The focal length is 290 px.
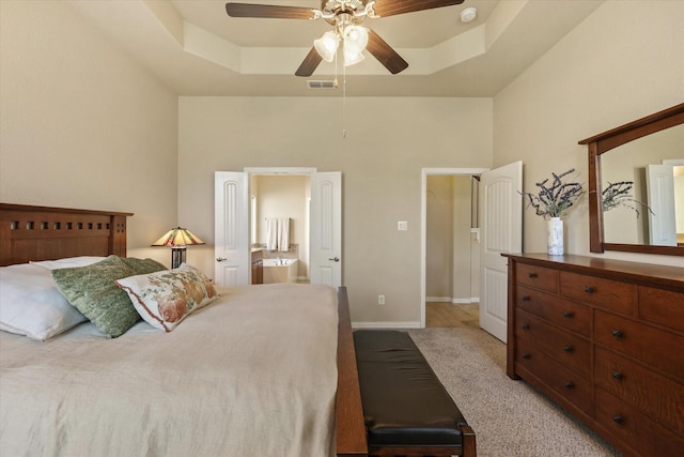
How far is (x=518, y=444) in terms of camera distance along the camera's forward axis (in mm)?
1688

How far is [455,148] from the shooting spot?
368 cm

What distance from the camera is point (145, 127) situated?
118 inches

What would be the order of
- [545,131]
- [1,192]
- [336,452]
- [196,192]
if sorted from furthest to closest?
1. [196,192]
2. [545,131]
3. [1,192]
4. [336,452]

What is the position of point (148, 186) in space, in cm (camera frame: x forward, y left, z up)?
(306, 205, 44)

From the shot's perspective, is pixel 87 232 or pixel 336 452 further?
pixel 87 232

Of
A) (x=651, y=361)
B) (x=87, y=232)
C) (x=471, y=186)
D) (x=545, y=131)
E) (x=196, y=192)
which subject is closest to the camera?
(x=651, y=361)

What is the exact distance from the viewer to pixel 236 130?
3.65 meters

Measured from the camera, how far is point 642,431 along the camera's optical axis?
4.56 feet

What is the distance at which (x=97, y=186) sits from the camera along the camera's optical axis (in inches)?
93.7

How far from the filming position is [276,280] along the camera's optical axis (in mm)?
5359

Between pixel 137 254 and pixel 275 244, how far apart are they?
388cm

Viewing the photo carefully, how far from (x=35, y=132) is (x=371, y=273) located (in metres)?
3.21

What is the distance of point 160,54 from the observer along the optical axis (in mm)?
2746

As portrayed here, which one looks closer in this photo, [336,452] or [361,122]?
[336,452]

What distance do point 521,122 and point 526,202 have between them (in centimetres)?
88

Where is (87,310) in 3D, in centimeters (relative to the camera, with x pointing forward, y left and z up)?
(131, 115, -37)

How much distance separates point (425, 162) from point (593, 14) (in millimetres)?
1875

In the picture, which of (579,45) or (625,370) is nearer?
(625,370)

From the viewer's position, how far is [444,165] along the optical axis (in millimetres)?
3666

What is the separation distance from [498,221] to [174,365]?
336 centimetres

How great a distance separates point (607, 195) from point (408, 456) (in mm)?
2255

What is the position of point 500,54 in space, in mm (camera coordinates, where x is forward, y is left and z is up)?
(2742, -1506, 1654)
